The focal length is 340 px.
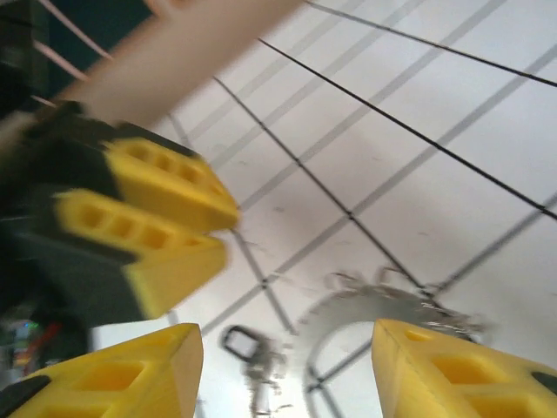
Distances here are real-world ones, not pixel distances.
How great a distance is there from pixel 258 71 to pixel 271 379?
43.6 centimetres

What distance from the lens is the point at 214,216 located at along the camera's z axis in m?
0.157

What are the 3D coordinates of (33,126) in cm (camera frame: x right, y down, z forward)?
(-11.1, -3.9, 15.4)

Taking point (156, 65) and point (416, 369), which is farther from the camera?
point (156, 65)

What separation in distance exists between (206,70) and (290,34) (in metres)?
0.183

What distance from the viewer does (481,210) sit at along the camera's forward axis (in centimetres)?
25.8

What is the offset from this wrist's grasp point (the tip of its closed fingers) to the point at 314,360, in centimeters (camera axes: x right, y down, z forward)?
(2.5, 7.6, 16.4)

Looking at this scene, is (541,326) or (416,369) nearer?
(416,369)

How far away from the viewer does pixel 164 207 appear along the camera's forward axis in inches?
6.21

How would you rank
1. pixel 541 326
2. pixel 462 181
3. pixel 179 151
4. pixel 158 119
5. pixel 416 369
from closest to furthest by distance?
pixel 416 369 → pixel 179 151 → pixel 541 326 → pixel 462 181 → pixel 158 119

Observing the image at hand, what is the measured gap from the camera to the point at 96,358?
0.071 meters

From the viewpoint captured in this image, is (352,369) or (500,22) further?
(500,22)

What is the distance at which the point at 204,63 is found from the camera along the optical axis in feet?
2.088

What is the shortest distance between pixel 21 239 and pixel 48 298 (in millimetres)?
41

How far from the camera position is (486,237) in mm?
246

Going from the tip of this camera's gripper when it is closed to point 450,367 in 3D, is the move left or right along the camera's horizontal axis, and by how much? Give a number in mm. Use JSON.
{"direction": "right", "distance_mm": 33}

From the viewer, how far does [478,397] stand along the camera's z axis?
5.7cm

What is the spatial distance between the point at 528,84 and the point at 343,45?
0.778 ft

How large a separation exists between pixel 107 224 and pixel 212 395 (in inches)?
8.42

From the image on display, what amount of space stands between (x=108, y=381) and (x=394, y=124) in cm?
33.6

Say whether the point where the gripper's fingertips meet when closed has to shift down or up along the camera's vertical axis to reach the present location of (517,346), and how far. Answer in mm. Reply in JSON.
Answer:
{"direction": "down", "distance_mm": 46}

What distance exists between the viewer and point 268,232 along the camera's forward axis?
1.135 ft

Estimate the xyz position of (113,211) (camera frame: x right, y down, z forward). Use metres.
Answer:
(-0.060, -0.001, 0.125)

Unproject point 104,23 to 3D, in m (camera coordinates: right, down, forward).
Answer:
(-0.278, -0.302, 0.543)

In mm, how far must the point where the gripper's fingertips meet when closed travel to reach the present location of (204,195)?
80

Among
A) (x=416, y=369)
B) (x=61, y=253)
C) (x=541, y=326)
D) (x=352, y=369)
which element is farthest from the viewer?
(x=352, y=369)

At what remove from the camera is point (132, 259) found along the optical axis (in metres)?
0.116
